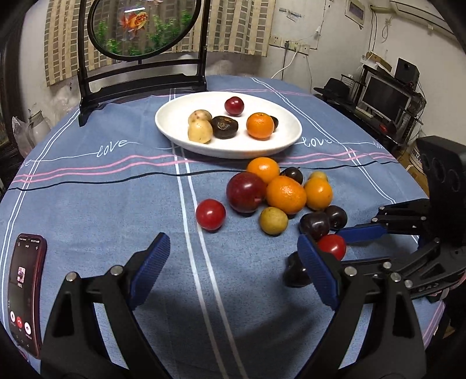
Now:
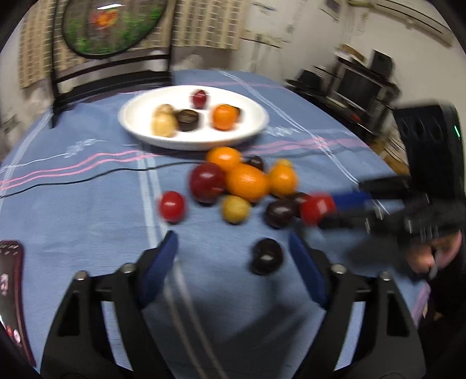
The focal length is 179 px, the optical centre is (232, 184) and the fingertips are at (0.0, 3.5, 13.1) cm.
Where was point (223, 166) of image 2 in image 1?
[262, 176]
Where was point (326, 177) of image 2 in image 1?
[358, 190]
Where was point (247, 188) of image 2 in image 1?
[285, 200]
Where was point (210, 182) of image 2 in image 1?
[249, 192]
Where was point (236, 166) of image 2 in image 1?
[275, 177]
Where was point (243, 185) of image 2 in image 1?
[281, 197]
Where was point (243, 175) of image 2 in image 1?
[282, 187]
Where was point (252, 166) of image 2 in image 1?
[290, 177]
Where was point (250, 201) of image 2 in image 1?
[287, 212]
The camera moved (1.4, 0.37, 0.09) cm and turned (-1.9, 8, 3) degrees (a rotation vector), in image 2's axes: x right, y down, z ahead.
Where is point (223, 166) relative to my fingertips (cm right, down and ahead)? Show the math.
Same point in image 1: (262, 176)
Lens distortion: small
Corrected for the turn = (262, 176) rotated by (1.9, -8, -3) degrees = (236, 169)
Parallax in x = 236 - 223 = 13 px
Pixels from centre = 236 - 232 = 4 px
Depth = (focal length × move right - pixels from centre × move ahead) / parallax = (179 × 1.4 - 4 × 0.09) / 13 = (250.6 - 0.36) / 13 = 250.24 / 13 = 19.2 cm
Right of the camera = (x - centre x) × depth / focal length = (223 - 232) × 19.2 / 179 = -1.0 cm
Down from the camera = (y - centre y) × depth / focal length = (166 - 184) × 19.2 / 179 = -1.9 cm
Offset = (right, down, depth) - fingertips = (-1.0, -1.9, 19.2) - (0.0, 3.5, 13.1) = (-1.0, -5.4, 6.1) cm
Between the fingers? no
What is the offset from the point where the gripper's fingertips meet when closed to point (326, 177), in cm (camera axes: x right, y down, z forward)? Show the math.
Same point in image 1: (358, 190)
Lens distortion: too large to triangulate
Estimated depth ≈ 25.2 cm
Right of the camera ≈ 14.7 cm
Down from the camera ≈ -1.2 cm
Offset = (right, down, depth) - fingertips = (14.7, -1.2, 25.2) - (0.0, 3.5, 13.1) = (14.7, -4.7, 12.1) cm
Between the fingers? no
